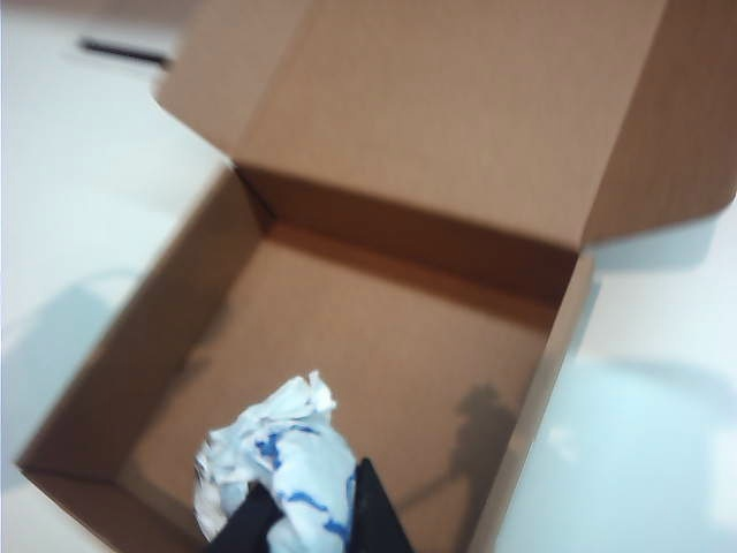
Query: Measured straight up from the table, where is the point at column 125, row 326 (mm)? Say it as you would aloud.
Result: fifty-eight millimetres
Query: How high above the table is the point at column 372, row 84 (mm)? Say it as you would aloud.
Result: sixty-seven millimetres
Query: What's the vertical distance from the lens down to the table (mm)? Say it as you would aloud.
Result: two hundred sixty-three millimetres
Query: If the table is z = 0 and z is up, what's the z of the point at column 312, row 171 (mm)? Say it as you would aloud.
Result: sixty millimetres
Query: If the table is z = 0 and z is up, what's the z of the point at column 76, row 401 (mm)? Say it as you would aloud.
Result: fifty-seven millimetres
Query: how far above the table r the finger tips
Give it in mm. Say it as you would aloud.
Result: one hundred sixty-eight millimetres
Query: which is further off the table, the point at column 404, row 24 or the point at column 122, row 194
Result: the point at column 404, row 24
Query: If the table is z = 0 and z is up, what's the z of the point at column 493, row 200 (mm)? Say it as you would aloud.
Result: sixty millimetres
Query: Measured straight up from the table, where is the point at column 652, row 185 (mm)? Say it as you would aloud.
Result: eighty-one millimetres
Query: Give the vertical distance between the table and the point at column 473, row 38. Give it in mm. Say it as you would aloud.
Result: seventy-two millimetres
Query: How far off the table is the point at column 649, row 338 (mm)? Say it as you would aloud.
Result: zero millimetres
